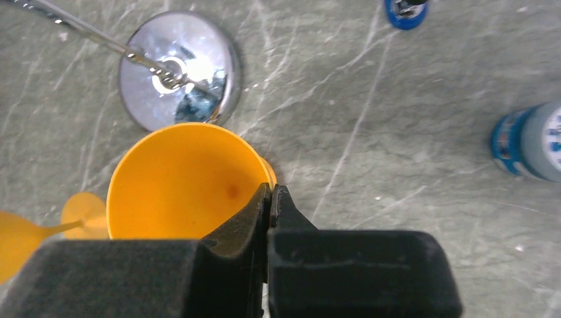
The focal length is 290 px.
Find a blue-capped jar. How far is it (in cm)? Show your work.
Pixel: (526, 132)
Edges: (525, 109), (525, 176)
Size in pixels = 176 − 109 = 67 px
Real size ≈ 5.4 cm
Depth = focal length × real size / size in pixels = 290 × 5.4 / 67 = 23.4 cm
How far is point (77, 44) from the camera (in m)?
0.359
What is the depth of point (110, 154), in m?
0.350
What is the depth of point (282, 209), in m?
0.105
